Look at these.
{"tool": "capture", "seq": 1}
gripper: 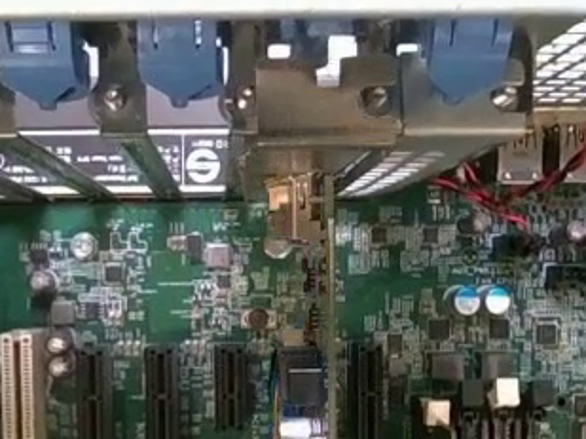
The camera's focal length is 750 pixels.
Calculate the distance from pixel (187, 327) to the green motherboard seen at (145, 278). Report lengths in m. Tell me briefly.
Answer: Looks like 0.019 m.
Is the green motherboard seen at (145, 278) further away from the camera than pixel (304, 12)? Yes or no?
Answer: yes
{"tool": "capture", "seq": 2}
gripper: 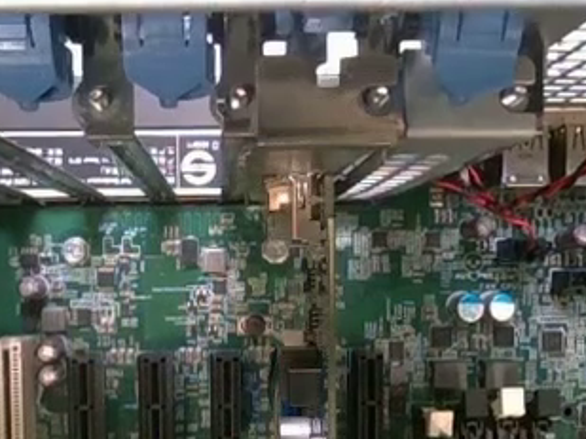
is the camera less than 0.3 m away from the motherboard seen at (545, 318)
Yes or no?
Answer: yes
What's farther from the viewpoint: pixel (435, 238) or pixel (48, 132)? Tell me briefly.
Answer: Pixel (435, 238), by depth.
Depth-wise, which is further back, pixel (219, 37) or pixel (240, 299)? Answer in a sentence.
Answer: That's pixel (240, 299).
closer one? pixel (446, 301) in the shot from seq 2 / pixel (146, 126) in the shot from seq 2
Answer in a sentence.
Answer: Pixel (146, 126) in the shot from seq 2 is closer.
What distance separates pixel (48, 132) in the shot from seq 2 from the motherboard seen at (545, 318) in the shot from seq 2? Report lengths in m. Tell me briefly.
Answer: About 0.166 m.
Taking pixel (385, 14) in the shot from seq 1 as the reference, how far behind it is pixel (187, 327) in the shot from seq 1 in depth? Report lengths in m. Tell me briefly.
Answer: About 0.143 m.
